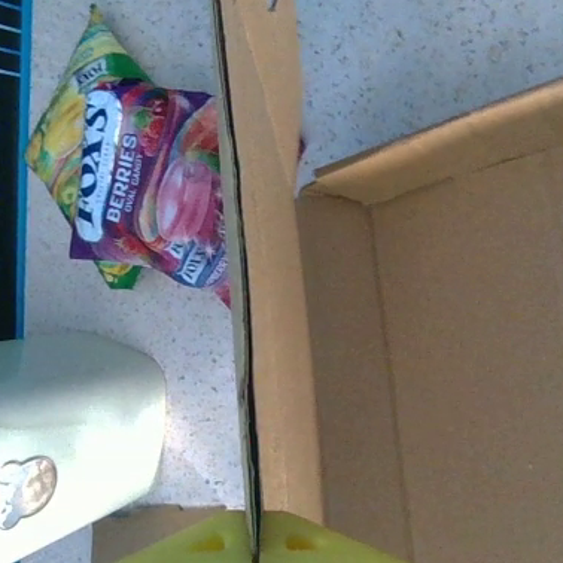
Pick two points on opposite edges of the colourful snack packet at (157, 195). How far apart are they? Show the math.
Real span ≈ 10.9 cm
Edge pixels: (150, 268), (168, 90)
Span in pixels = sqrt((168 - 150)^2 + (268 - 90)^2) = 179 px
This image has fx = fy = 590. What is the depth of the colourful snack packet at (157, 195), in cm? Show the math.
Depth = focal length * real span / span in pixels = 590 * 10.9 / 179 = 35.9 cm
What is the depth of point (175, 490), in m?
0.451
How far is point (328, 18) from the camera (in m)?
0.318
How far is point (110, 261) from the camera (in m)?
0.401
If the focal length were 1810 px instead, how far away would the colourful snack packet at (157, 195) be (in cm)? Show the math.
Depth = focal length * real span / span in pixels = 1810 * 10.9 / 179 = 110.2 cm
